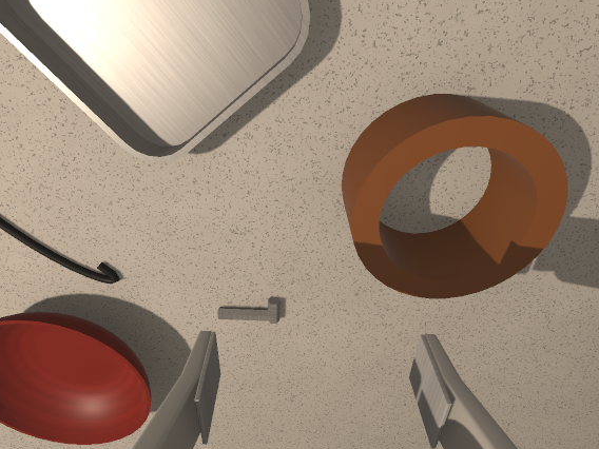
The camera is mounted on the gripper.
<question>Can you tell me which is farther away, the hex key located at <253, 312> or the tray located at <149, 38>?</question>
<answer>the hex key</answer>
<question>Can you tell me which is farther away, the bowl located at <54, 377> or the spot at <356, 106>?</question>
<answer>the bowl located at <54, 377></answer>
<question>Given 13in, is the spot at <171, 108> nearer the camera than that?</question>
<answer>yes</answer>
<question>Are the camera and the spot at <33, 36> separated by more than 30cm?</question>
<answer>no</answer>
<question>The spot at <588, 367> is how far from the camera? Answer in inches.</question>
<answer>12.4in</answer>
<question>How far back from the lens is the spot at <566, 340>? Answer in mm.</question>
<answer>299mm</answer>
